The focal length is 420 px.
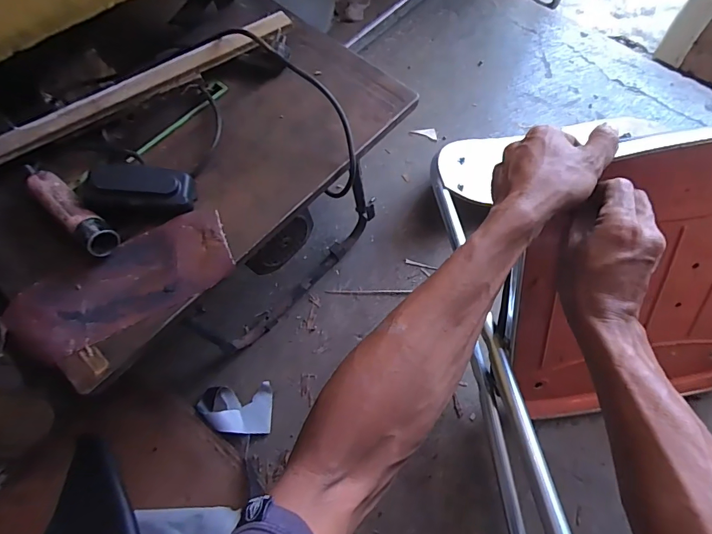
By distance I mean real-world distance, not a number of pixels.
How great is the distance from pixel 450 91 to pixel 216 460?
77.4 cm

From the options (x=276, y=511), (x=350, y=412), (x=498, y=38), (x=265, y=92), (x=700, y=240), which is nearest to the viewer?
(x=276, y=511)

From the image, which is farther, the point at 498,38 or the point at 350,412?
the point at 498,38

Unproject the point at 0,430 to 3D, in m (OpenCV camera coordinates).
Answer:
(-0.443, 0.206, 0.562)

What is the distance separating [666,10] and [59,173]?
144.5cm

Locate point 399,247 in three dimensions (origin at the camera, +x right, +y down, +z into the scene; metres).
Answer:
(0.077, -0.034, 0.725)

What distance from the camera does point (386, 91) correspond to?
1.786 feet

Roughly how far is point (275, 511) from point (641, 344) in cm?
28.6

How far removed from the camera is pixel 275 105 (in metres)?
0.55

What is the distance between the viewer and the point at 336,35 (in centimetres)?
89.0

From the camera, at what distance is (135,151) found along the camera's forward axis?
52.9cm

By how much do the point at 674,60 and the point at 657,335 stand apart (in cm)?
84.0

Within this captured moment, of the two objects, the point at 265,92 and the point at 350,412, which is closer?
the point at 350,412

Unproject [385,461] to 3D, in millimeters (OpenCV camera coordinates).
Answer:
(21, 133, 286)

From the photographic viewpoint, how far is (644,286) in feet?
1.03

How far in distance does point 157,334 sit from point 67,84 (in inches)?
19.00

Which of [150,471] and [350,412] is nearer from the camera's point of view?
[350,412]

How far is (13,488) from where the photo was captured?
1.942 ft

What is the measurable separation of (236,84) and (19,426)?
20.99 inches

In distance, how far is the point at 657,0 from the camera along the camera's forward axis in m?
1.08

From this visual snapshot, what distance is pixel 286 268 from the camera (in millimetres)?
715

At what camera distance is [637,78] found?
2.675ft

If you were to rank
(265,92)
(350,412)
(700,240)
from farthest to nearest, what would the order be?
(265,92)
(700,240)
(350,412)
